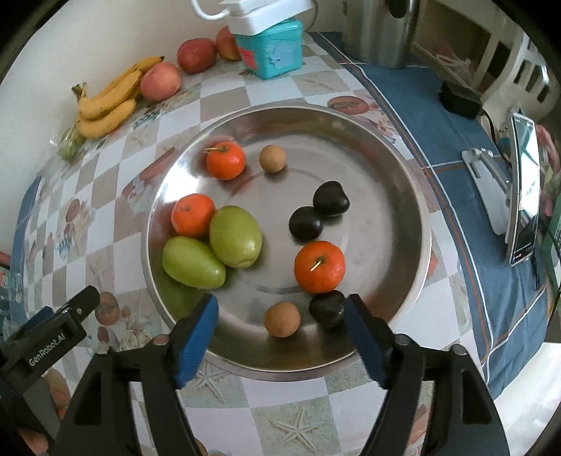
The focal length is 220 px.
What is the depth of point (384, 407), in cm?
4.3
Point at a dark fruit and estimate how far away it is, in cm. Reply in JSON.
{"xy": [330, 198], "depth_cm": 15.6}
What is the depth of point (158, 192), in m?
0.167
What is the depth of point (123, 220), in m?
0.201
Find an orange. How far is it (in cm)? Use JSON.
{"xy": [320, 262], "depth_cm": 13.6}
